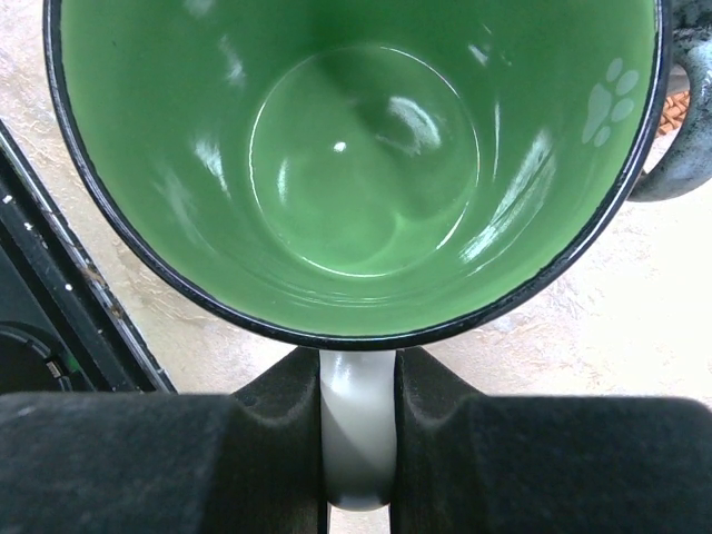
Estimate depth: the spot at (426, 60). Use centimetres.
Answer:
15 cm
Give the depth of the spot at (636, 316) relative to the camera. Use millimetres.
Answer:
192 mm
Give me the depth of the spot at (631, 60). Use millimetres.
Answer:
77 mm
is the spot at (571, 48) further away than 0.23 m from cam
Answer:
No
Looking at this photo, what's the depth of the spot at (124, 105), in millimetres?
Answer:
91 mm
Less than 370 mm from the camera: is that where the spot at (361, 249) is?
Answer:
Yes
